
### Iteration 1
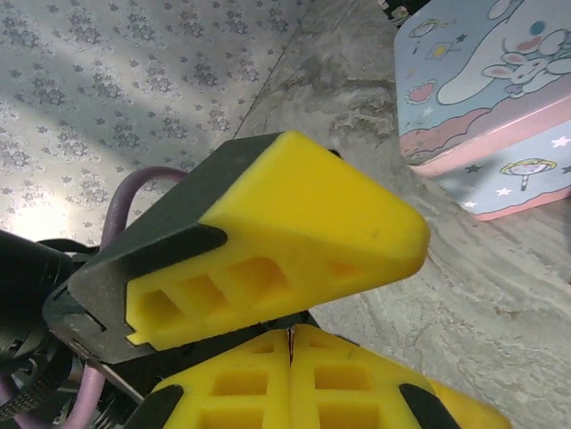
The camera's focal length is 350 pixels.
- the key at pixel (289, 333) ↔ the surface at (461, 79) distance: 16.0 centimetres
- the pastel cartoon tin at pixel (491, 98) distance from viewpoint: 15.6 centimetres

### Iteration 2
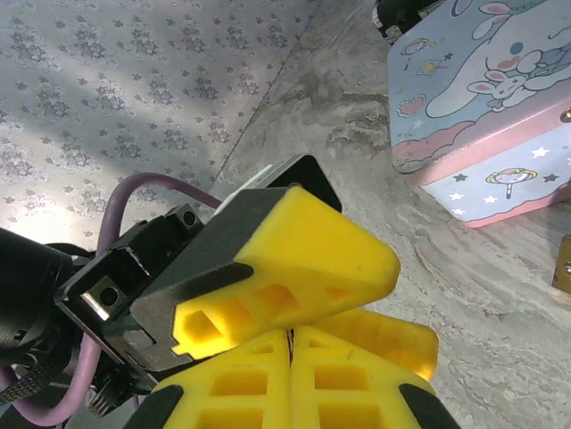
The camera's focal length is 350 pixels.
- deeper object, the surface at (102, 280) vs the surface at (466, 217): The surface at (466, 217)
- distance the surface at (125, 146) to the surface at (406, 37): 54.4 centimetres
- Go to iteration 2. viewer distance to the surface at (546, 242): 18.6 centimetres

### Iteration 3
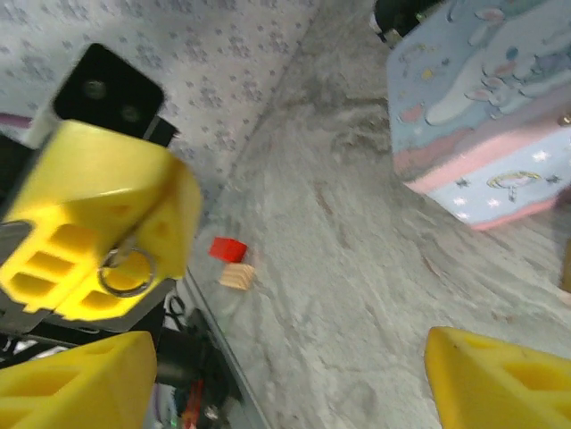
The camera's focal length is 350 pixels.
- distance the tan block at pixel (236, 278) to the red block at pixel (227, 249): 4.7 centimetres
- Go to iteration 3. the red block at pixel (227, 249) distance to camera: 47.5 centimetres
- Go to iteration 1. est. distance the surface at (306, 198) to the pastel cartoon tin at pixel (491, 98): 13.8 centimetres
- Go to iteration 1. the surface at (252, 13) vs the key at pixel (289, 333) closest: The key at pixel (289, 333)
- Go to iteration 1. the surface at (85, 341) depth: 8.0 centimetres
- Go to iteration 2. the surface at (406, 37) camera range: 24.5 centimetres
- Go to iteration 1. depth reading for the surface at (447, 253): 22.2 centimetres
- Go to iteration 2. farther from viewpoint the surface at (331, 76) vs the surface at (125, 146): The surface at (125, 146)
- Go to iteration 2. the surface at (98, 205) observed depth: 63.4 centimetres
